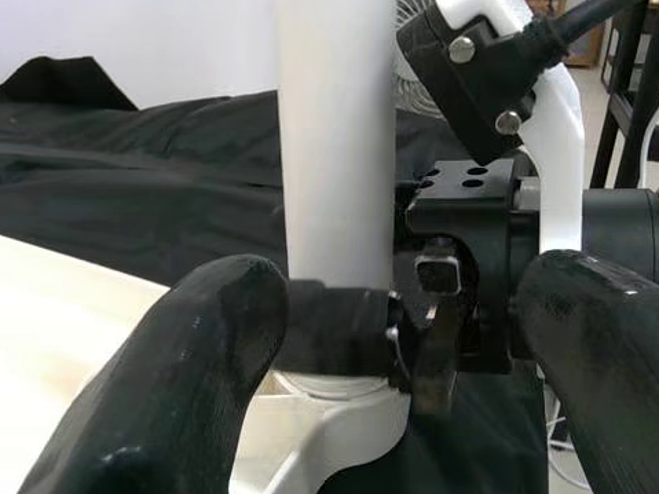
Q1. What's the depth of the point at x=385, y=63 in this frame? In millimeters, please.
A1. 159

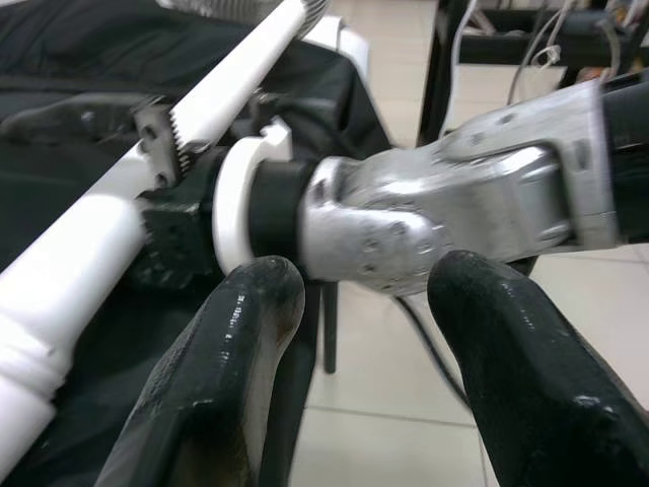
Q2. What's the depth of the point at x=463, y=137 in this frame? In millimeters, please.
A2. 145

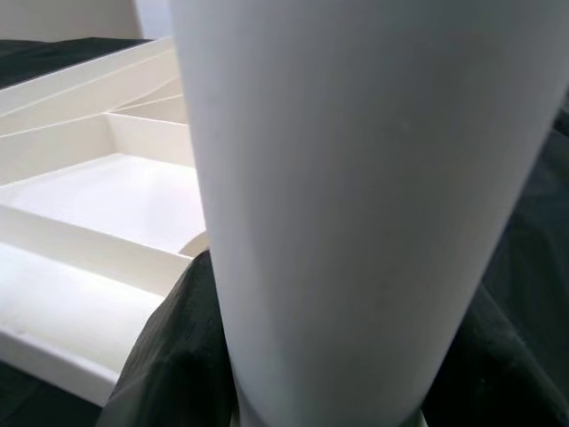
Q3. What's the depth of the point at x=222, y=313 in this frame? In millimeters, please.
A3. 61

